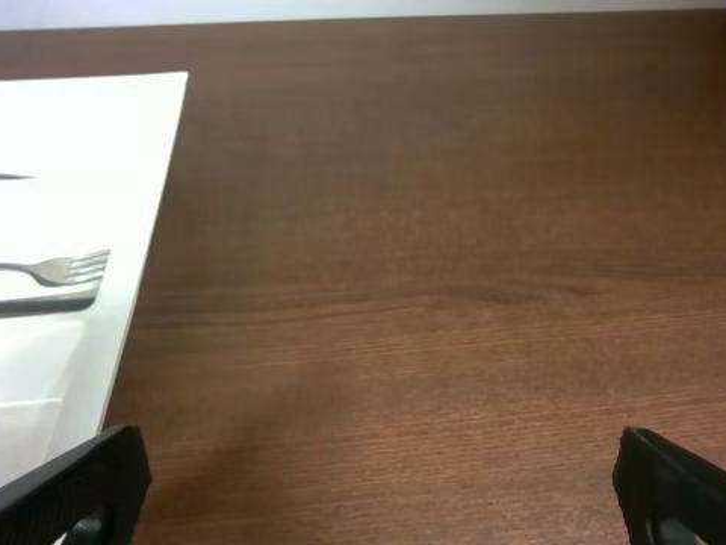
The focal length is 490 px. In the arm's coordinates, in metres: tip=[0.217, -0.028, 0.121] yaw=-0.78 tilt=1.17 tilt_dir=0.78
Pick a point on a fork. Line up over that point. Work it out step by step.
Fork: pixel (79, 270)
Where the gripper would land: below the image
Gap right in the image ≈ -0.177 m
Gap up in the image ≈ 0.158 m
Image right, in the arm's axes = (cos(yaw), sin(yaw)) = (cos(-0.78), sin(-0.78)) = (0.711, -0.703)
Image up, in the arm's axes = (-sin(yaw), cos(yaw)) = (0.703, 0.711)
Move = gap right × image right + gap up × image up = -0.177 × (0.711, -0.703) + 0.158 × (0.703, 0.711) = (-0.015, 0.237) m
Target = tip + move = (0.217, -0.028) + (-0.015, 0.237) = (0.202, 0.209) m
Length of the move = √((-0.015)² + 0.237²) = 0.237 m
Lined up already (within 0.02 m)? 0.237 ≥ 0.02, so no
